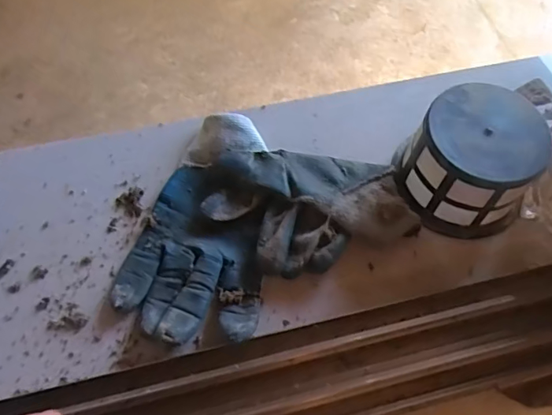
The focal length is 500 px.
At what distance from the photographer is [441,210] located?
0.39 meters

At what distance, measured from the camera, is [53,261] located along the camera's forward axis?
378 millimetres

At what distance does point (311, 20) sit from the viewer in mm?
1915

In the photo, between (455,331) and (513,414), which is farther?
(513,414)

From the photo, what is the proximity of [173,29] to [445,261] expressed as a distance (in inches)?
68.66

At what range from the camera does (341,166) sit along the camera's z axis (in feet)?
1.35

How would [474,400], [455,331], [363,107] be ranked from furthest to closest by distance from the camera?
[474,400]
[363,107]
[455,331]

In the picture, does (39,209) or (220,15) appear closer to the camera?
(39,209)

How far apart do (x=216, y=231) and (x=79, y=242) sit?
106 mm

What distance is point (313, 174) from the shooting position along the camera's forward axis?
40.5 centimetres

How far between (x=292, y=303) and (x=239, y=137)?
144mm

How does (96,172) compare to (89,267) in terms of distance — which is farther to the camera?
(96,172)

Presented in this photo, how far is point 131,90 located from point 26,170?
139.0cm

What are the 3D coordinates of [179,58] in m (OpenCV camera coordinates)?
(-0.351, -0.538, 1.807)

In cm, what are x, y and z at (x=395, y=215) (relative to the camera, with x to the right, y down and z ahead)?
(9.3, 0.6, 38.4)

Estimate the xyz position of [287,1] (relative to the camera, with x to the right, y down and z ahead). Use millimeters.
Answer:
(44, -821, 1982)

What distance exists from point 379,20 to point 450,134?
1.74 metres

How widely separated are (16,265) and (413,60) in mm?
1738

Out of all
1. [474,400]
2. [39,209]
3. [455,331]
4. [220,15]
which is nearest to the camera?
[455,331]

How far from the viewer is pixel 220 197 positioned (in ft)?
1.31

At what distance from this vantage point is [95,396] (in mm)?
315

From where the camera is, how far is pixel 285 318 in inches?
14.56

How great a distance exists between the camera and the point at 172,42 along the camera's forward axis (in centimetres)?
183.6
